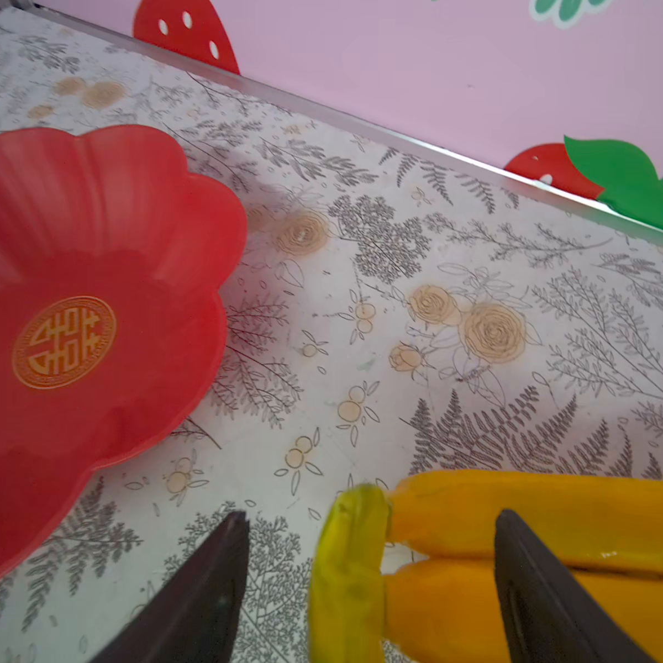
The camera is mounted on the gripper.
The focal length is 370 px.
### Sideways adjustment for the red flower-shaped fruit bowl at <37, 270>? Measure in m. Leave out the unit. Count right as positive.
-0.224

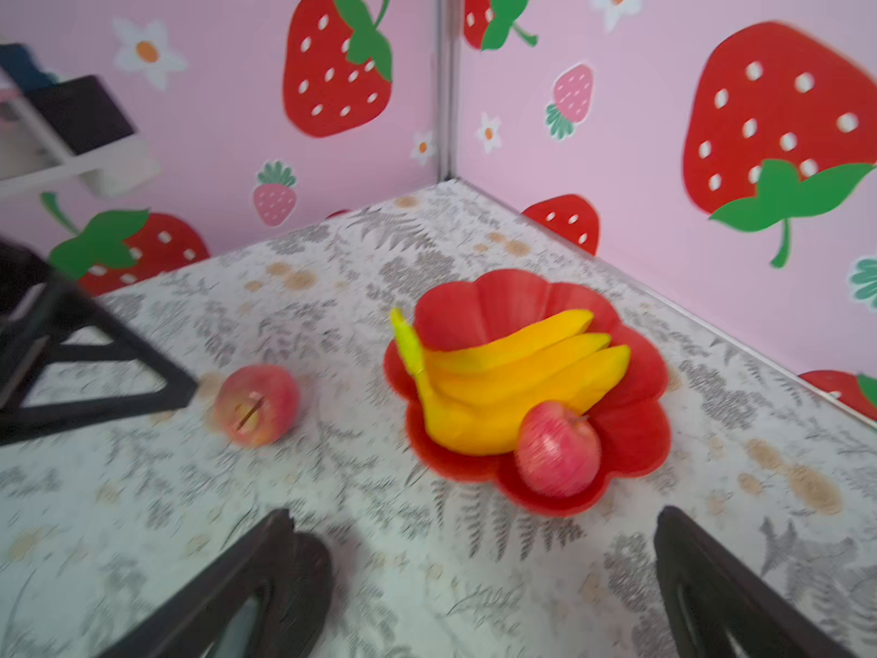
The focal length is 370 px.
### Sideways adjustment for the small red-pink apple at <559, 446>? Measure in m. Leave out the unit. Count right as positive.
+0.060

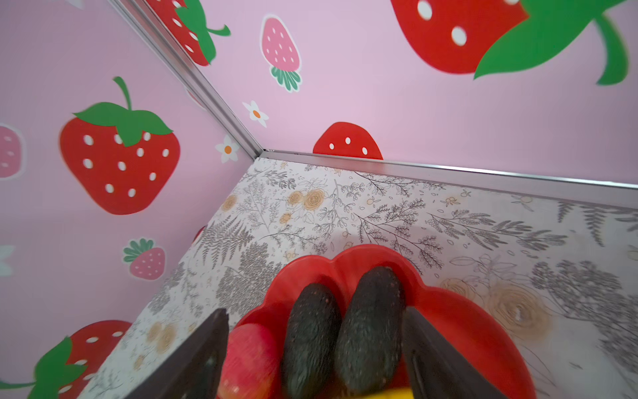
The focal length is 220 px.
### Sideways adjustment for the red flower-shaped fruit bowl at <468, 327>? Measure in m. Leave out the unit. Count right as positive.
+0.108

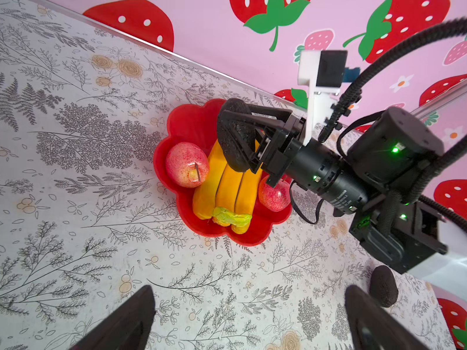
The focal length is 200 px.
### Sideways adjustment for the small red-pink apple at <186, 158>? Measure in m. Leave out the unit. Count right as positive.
-0.085

